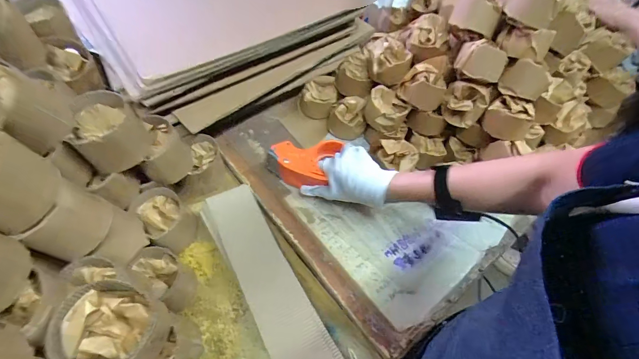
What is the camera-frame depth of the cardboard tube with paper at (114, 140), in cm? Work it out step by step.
Edges: (75, 97), (141, 161)
Actual size across the line of sight ≈ 12.4 cm
Size in the image = √((141 − 75)² + (161 − 97)²) = 92 px
Focal length ≈ 340 px
Depth = focal length × actual size ÷ size in the image = 340 × 12.4 ÷ 92 = 45.8 cm
